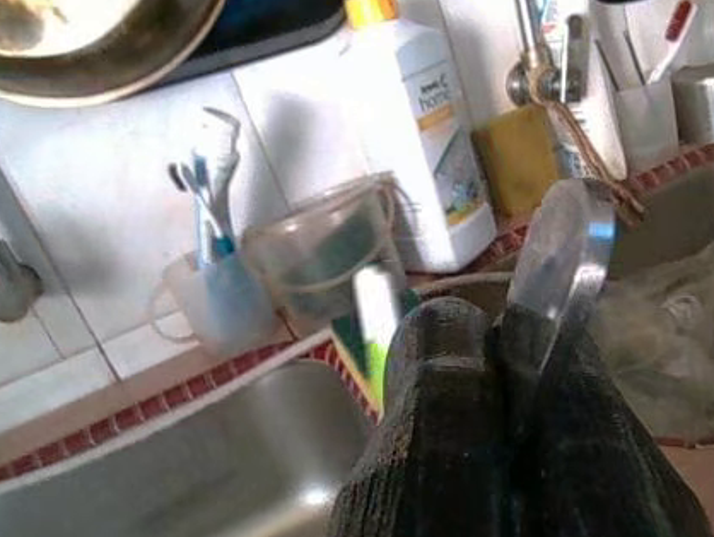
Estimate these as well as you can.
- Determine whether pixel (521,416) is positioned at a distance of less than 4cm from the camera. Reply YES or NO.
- NO
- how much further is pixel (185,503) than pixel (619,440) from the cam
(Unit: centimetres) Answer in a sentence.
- The distance from the camera to pixel (185,503) exceeds that to pixel (619,440) by 49.0cm.
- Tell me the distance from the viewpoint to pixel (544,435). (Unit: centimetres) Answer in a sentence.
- Measured from the camera, pixel (544,435) is 6.5cm away.
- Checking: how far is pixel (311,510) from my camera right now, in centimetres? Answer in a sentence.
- From the look of it, pixel (311,510) is 56.2cm from the camera.
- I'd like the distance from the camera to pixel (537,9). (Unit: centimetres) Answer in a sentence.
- In this image, the depth of pixel (537,9) is roughly 60.2cm.
